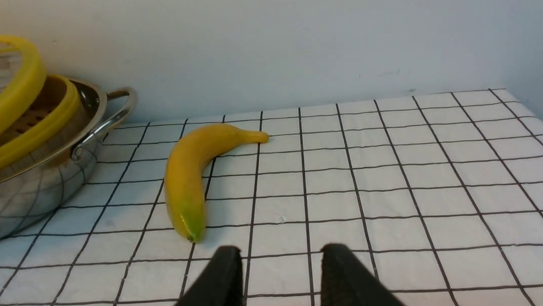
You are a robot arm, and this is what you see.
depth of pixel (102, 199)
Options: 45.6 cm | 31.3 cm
45.6 cm

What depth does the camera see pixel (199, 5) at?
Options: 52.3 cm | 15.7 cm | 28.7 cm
52.3 cm

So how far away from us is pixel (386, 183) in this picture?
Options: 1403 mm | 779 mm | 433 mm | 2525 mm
433 mm

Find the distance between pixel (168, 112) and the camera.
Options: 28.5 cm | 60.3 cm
60.3 cm

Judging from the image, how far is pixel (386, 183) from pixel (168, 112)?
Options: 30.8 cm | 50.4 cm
30.8 cm

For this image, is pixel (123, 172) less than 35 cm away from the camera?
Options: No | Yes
No

